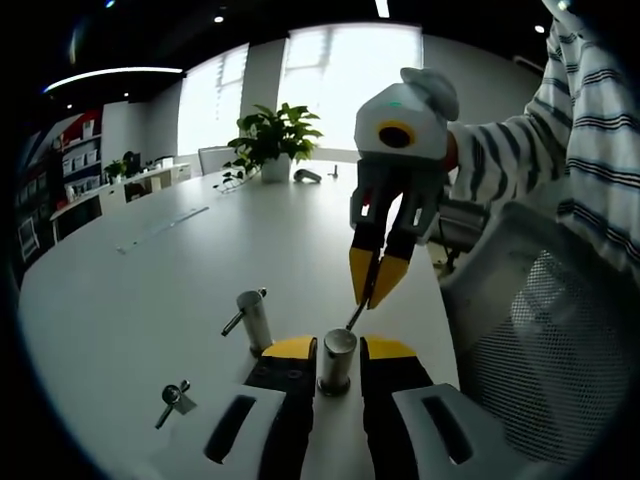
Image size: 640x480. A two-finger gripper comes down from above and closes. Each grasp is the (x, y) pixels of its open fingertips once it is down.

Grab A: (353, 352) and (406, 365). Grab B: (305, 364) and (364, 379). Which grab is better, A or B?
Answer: B

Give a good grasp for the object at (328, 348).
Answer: [[295, 357], [379, 371]]

